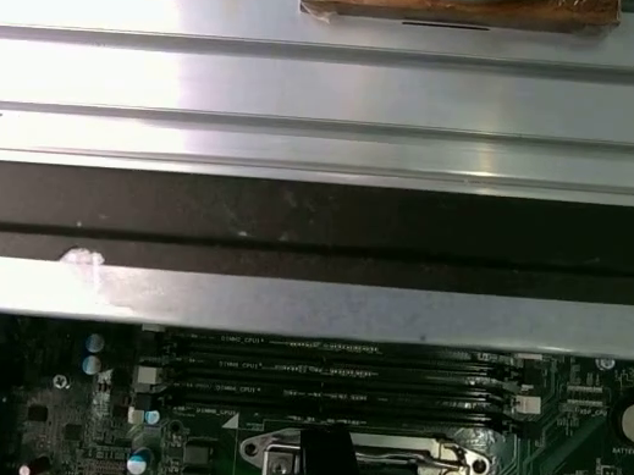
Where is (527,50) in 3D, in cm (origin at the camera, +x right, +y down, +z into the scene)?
(10.6, -9.4, 25.1)

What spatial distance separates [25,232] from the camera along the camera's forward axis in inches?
2.25

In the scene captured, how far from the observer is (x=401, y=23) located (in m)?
0.249

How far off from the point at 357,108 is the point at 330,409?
144mm

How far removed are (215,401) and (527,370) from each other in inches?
4.94

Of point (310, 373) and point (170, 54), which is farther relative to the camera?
point (170, 54)

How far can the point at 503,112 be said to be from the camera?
24.7cm

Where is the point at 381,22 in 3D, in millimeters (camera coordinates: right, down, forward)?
(32, -108, 249)

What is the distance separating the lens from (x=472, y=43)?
0.250 metres

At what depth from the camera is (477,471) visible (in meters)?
0.197

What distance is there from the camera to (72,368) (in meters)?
0.197

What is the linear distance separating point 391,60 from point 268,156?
0.079 metres

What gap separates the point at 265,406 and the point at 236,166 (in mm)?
115

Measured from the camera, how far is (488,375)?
20.0 cm

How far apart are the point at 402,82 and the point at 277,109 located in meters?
0.064

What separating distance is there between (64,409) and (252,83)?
173mm

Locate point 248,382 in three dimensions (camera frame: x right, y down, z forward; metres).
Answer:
(-0.028, 0.060, 0.198)

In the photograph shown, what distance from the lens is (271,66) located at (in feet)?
0.803

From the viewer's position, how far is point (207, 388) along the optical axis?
19.6 centimetres

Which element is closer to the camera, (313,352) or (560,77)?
(313,352)

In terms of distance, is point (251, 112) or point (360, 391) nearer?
point (360, 391)
